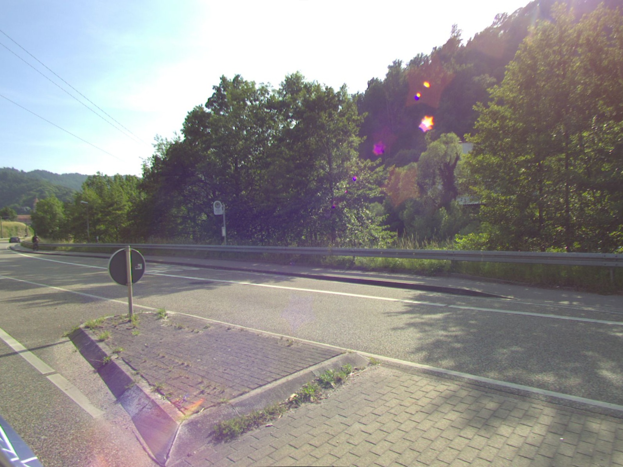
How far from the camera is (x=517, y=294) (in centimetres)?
953

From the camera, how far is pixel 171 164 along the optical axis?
97.8ft

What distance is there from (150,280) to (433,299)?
10.0 m

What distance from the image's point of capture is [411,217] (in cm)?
5134

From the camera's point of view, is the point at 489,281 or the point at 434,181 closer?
the point at 489,281

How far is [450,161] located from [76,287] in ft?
150

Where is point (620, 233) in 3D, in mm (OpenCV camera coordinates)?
(8438, -3, 10736)

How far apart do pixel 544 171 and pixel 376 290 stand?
7.14 metres

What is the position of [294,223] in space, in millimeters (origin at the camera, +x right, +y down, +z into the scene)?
(-797, -462, 18837)

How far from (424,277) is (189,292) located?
7.00 m

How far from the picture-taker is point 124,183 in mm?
61486

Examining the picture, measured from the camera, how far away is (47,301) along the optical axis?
926 cm

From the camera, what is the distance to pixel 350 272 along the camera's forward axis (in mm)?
14307

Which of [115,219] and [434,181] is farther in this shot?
[434,181]

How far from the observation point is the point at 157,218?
3253cm

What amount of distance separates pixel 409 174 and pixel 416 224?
465 inches

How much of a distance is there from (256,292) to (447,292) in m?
5.15

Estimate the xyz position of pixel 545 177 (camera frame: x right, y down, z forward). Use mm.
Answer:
(7251, -1682, 12150)

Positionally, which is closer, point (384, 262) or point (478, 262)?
point (478, 262)

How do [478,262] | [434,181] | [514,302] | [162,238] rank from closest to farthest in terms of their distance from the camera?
[514,302]
[478,262]
[162,238]
[434,181]

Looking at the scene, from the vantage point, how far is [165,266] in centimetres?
2172

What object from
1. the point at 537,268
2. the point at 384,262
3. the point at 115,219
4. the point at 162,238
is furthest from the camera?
the point at 115,219

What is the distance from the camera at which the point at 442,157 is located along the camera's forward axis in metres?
50.0
